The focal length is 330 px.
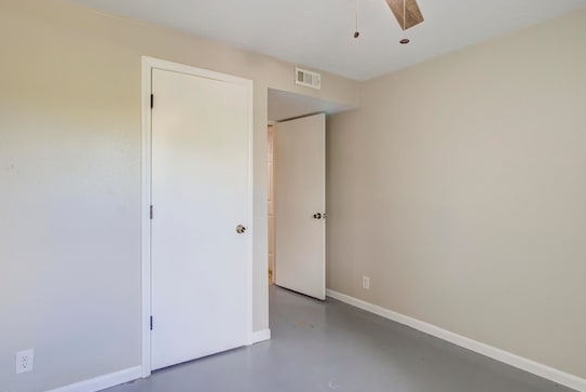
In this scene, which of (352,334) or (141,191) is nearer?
(141,191)

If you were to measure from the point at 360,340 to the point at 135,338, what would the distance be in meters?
1.70

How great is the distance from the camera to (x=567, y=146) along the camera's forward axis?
6.86 feet

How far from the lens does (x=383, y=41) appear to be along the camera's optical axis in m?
2.46

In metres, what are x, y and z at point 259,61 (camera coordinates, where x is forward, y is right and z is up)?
(2.71, -0.28, 1.12)

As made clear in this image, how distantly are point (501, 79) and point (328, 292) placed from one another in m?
2.74

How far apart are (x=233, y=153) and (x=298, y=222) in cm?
156

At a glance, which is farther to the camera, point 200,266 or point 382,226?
point 382,226

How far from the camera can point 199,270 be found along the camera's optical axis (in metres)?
2.46

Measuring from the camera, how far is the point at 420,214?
9.66 ft

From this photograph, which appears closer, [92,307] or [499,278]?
[92,307]

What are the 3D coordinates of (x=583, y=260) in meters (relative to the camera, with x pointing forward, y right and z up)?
(2.04, 1.79, -0.40)

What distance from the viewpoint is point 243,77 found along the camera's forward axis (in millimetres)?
2634

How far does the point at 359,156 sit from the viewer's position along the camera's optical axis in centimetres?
351

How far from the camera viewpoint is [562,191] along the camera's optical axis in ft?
6.92

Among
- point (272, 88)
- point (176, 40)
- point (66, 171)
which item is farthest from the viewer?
point (272, 88)

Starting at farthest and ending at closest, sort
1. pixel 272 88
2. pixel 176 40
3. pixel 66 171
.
pixel 272 88 > pixel 176 40 > pixel 66 171

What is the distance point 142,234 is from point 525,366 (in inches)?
108

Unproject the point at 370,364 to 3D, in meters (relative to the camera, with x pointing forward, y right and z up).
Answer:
(2.37, 0.55, -1.19)

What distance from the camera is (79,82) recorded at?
1.99 m

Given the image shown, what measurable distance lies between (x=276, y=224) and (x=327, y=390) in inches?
93.9

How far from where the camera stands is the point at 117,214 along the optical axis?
83.5 inches

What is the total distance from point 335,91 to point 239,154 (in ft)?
4.15
